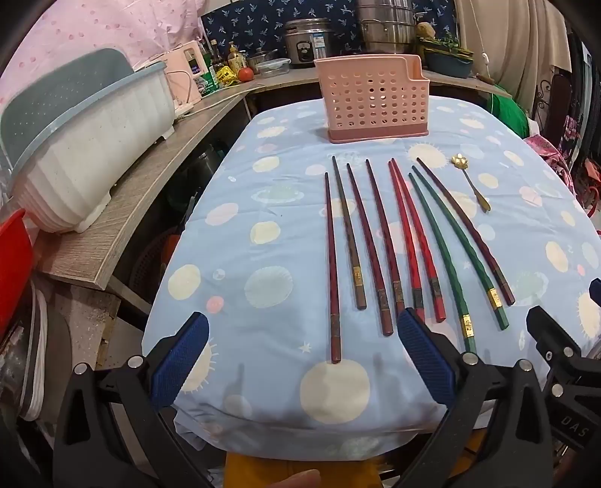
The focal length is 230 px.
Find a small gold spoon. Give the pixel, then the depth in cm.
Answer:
(471, 184), 24.6 cm

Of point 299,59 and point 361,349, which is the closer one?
point 361,349

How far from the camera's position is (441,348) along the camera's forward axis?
0.07 metres

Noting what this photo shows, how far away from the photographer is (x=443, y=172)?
0.27 meters

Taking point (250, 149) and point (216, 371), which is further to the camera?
point (250, 149)

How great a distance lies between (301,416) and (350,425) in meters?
0.04

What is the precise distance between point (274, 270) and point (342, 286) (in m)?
0.07

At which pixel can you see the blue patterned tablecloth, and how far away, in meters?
[263, 210], 0.286 meters

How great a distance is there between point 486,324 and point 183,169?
2.464 feet

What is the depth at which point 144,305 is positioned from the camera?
0.979ft

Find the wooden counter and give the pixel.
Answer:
[150,188]

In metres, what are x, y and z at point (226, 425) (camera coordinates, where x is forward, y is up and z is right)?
(0.138, -0.150, -0.061)

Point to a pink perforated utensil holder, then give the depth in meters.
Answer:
(372, 101), 0.301 meters

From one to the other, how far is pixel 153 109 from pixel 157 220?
40.3cm

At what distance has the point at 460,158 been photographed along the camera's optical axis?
27.4cm

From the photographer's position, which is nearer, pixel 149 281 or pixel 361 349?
pixel 361 349

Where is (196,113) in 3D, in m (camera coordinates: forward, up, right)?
(0.514, 0.355, -0.287)

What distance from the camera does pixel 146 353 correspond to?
188 mm

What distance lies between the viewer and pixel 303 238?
244 millimetres

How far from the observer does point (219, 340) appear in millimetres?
188

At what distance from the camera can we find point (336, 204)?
0.27 m

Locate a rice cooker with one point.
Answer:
[308,41]
